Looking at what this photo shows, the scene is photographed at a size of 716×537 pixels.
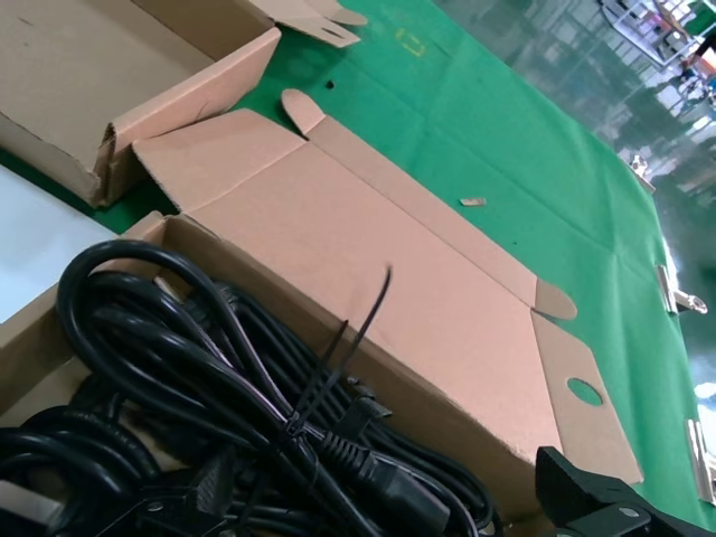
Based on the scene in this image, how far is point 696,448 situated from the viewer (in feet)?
1.294

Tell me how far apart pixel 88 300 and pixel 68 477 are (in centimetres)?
6.1

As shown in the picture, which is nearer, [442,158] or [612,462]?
[612,462]

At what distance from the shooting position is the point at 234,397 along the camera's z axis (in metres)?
0.160

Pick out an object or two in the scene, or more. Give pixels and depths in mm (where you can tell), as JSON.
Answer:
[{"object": "moulded plug", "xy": [386, 492], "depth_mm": 170}, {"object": "cords", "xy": [214, 370]}]

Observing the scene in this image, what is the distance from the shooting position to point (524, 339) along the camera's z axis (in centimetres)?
31.1

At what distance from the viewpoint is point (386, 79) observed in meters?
0.461

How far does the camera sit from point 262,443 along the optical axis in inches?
6.40

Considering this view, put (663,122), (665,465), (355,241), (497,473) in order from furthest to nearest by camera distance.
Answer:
(663,122), (665,465), (355,241), (497,473)

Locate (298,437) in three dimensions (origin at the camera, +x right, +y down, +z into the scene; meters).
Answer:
(-0.024, 0.063, 0.165)

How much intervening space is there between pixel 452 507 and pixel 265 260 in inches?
5.36

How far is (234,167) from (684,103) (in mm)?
6883

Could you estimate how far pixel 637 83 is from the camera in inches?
191.89

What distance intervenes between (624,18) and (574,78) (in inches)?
96.68

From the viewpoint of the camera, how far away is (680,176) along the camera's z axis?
407.4 centimetres

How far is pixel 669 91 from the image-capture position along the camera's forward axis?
5.359 m

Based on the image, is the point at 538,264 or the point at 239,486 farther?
the point at 538,264

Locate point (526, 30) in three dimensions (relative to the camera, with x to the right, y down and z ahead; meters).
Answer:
(1.439, -2.087, 3.766)
